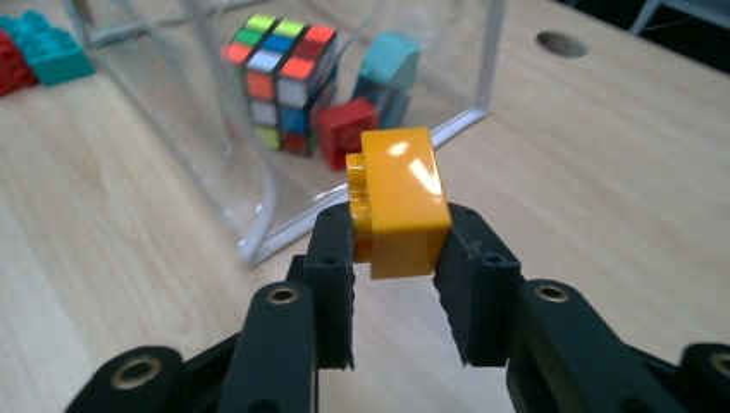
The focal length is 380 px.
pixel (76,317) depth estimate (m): 0.165
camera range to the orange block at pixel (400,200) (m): 0.094
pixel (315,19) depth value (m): 0.348
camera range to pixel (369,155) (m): 0.106
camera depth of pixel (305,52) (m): 0.206
